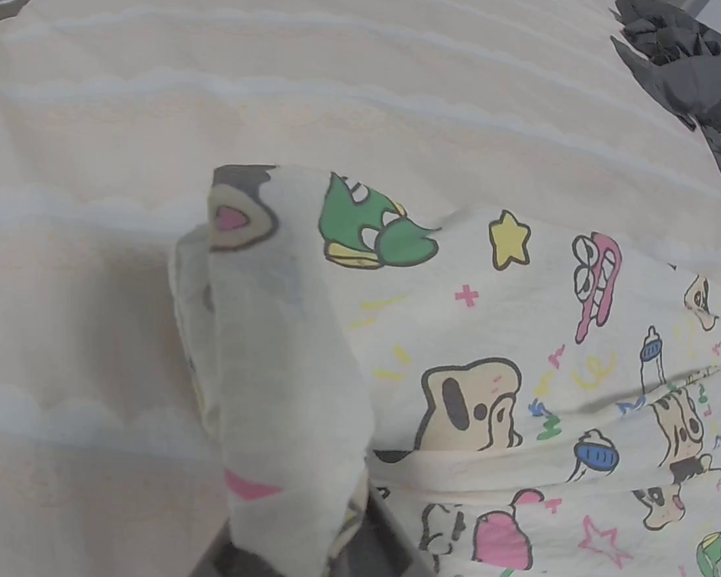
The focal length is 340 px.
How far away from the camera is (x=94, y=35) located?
13.2 cm

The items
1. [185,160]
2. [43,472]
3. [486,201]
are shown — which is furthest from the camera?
[486,201]

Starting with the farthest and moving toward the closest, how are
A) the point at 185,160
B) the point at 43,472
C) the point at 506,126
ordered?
the point at 506,126
the point at 185,160
the point at 43,472

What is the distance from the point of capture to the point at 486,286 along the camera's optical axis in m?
0.12

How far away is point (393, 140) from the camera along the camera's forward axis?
0.15 m

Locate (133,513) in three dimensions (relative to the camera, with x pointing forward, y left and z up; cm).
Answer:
(7.3, 6.2, -6.6)

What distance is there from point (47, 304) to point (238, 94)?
0.12 meters

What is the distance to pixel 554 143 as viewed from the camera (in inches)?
7.36

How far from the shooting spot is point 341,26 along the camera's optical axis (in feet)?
0.59

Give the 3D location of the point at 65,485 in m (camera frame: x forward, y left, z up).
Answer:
(0.069, 0.084, -0.060)

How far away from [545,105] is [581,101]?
2.32 inches

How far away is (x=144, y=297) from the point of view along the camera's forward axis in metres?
0.10

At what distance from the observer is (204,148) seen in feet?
0.40

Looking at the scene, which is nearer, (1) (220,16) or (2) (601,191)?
(1) (220,16)

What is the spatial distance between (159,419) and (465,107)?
20.4cm

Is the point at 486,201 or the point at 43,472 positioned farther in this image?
the point at 486,201

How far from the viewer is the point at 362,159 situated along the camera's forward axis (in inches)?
5.51

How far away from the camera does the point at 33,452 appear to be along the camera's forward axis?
0.07 metres

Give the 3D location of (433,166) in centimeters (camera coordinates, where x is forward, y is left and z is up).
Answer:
(14.9, -3.4, 5.5)

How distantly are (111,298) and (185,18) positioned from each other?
0.591ft

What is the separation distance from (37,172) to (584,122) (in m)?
0.33

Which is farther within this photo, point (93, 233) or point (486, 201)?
point (486, 201)

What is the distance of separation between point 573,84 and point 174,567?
0.37 meters
